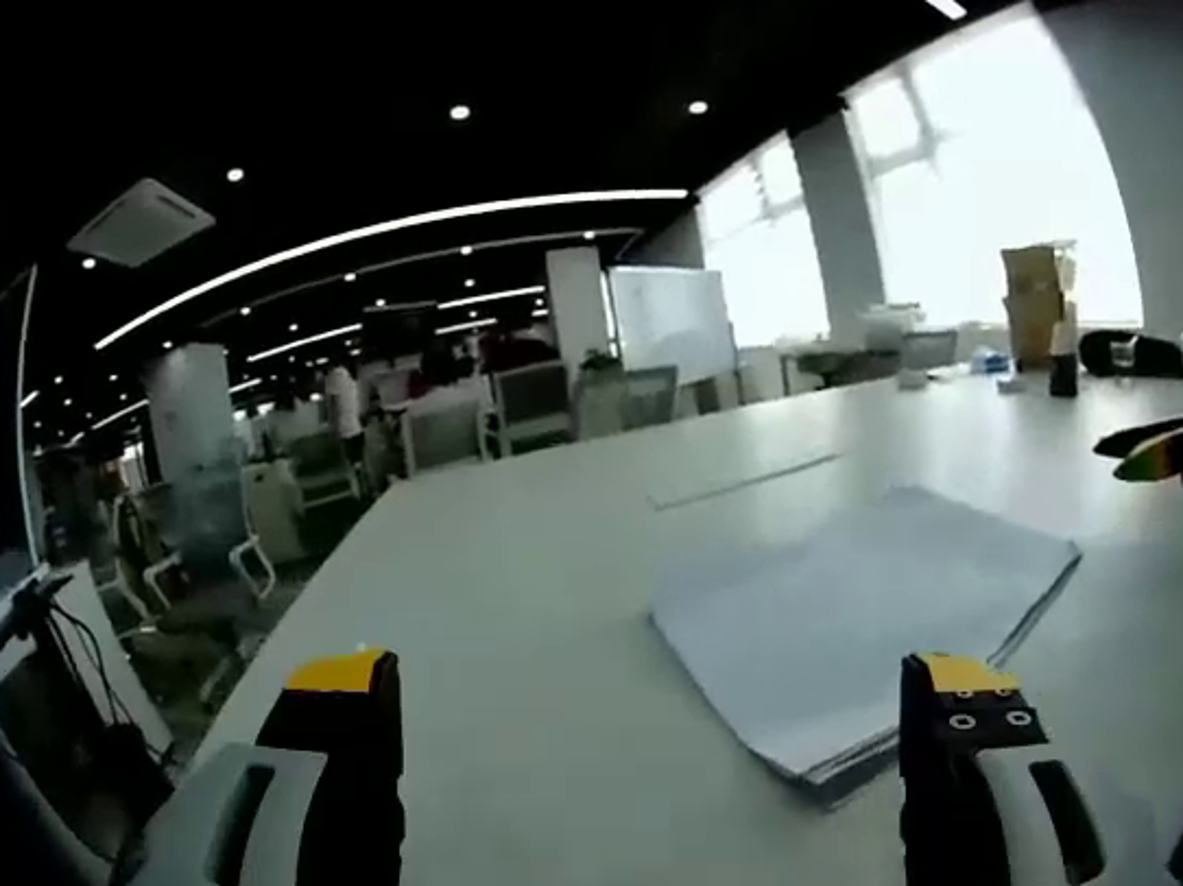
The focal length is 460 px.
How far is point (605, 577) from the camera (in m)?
0.395
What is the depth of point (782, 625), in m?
0.275
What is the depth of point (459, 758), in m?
0.189
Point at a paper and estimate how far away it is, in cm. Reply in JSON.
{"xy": [791, 640], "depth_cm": 25.7}
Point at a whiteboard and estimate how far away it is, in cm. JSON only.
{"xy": [671, 308], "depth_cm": 224.4}
